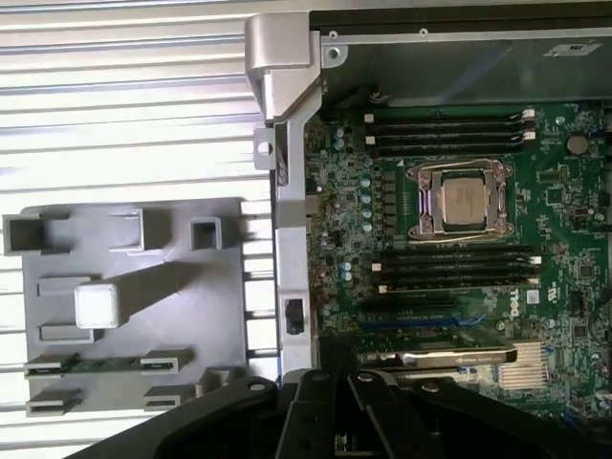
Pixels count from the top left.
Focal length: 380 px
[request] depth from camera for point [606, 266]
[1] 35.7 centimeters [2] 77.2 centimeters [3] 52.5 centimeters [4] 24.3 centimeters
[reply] 1
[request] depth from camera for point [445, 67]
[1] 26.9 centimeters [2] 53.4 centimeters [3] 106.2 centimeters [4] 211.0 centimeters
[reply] 1
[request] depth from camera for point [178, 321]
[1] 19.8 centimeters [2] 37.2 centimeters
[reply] 2
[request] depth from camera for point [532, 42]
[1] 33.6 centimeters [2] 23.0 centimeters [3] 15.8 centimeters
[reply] 2
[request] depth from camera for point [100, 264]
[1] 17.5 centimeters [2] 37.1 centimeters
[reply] 2
